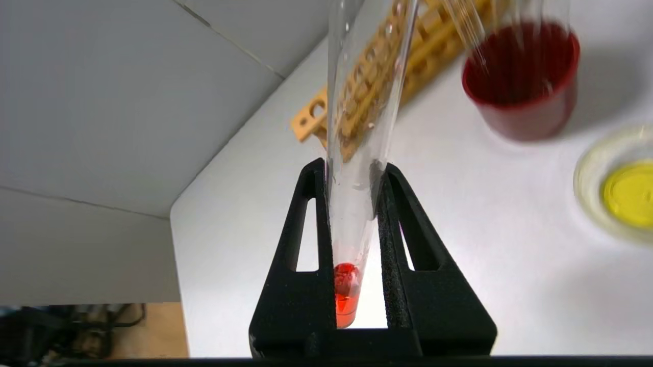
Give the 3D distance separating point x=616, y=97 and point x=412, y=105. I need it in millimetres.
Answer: Roughly 193 mm.
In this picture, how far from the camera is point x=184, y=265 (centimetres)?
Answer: Roughly 63.6 cm.
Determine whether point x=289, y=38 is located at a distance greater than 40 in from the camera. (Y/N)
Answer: N.
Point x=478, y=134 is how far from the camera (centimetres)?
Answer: Roughly 35.3 cm.
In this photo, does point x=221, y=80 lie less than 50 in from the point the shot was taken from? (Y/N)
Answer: Y.
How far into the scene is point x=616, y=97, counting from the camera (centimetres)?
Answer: Roughly 28.7 cm.
